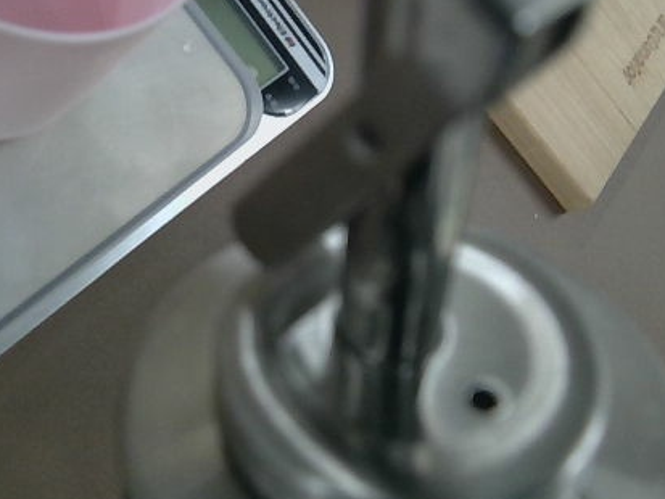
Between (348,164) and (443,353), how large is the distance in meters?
0.043

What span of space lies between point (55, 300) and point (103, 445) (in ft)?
0.193

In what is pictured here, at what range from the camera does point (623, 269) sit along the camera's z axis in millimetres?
404

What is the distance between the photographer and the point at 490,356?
12.3cm

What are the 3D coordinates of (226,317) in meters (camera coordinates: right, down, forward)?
(-0.019, 0.012, 0.129)

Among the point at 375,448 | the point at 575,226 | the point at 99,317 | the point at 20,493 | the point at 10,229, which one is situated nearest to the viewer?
the point at 375,448

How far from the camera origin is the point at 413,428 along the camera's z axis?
114 mm

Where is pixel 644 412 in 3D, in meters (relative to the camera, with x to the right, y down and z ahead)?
(0.051, 0.027, 0.128)

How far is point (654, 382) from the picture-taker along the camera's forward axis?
134 mm

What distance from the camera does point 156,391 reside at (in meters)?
0.130

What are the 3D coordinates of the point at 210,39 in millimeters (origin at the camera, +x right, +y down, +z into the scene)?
(-42, -73, 254)

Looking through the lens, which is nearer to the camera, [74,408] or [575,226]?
[74,408]

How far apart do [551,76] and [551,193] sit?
0.195 feet

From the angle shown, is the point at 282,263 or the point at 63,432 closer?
the point at 282,263

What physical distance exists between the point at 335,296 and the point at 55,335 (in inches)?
5.83

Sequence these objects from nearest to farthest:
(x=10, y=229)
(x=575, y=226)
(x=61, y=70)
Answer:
(x=61, y=70)
(x=10, y=229)
(x=575, y=226)

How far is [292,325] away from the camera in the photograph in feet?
0.411

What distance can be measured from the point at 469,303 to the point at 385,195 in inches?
1.58

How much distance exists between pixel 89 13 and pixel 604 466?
169mm

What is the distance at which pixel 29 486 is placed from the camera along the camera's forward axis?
0.742ft

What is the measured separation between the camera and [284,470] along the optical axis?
0.364 feet

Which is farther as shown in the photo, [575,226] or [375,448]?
[575,226]

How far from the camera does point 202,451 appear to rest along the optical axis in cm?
11.9
